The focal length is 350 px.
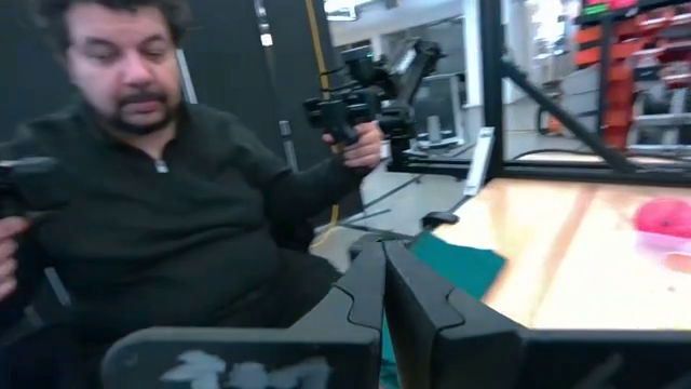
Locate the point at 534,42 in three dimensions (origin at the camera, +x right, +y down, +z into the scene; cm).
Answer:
(216.4, -176.5, 399.5)

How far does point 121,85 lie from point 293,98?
6.414 feet

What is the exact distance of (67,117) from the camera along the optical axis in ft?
1.789

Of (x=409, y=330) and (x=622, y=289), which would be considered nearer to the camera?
(x=409, y=330)

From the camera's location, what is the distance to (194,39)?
1.936 metres

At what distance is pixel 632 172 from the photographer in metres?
0.600

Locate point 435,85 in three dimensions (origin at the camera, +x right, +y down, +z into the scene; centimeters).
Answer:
(88.2, -109.6, 347.6)

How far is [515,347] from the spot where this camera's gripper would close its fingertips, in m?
0.073

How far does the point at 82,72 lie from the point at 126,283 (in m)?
0.338

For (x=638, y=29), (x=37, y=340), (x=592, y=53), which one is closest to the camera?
(x=37, y=340)

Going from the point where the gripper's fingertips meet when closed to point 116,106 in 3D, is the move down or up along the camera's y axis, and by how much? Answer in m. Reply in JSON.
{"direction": "up", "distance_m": 0.151}

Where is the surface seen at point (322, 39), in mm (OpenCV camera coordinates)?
(-176, -1110, 2474)

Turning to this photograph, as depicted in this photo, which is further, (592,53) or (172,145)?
(592,53)

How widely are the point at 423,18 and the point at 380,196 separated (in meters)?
2.586

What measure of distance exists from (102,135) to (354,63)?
1.570ft

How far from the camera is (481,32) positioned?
660mm

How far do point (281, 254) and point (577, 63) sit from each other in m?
2.483

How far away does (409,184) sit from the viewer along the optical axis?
12.200 feet

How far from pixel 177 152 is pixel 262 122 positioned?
170.2 centimetres

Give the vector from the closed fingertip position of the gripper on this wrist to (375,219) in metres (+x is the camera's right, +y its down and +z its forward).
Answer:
(0.220, 0.177, 2.771)

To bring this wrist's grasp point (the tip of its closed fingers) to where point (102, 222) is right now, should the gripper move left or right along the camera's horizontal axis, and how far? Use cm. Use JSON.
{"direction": "left", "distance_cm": 40.2}

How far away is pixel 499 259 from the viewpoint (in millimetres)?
427

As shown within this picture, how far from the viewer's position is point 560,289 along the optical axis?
1.214ft

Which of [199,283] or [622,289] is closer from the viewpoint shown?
[622,289]

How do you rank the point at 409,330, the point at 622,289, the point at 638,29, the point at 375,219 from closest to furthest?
1. the point at 409,330
2. the point at 622,289
3. the point at 638,29
4. the point at 375,219

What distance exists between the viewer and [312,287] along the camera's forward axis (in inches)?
30.87

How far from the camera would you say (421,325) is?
2.62 inches
